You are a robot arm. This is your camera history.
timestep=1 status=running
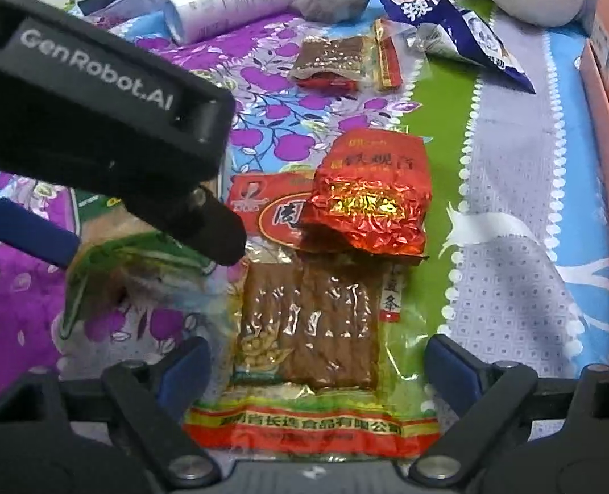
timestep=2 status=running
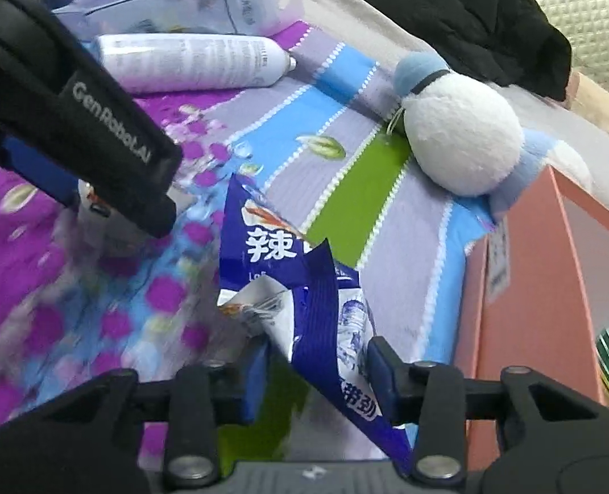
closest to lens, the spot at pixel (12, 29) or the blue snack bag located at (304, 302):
The spot at pixel (12, 29)
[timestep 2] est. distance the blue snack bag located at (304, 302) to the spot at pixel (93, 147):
82 mm
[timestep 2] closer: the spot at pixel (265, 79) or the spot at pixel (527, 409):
The spot at pixel (527, 409)
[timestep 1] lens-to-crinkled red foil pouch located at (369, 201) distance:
174 mm
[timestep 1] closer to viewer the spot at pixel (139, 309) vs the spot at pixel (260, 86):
The spot at pixel (139, 309)
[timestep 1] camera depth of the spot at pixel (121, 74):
61 mm
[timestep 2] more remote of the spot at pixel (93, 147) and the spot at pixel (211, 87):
The spot at pixel (211, 87)
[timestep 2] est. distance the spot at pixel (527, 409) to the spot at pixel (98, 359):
182 mm
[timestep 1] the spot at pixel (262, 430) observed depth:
136 mm
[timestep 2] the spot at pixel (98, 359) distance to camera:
181 mm
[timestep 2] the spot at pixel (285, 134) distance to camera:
391 mm
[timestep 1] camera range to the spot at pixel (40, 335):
168 mm
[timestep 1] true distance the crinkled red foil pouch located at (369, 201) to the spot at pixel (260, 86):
169 mm
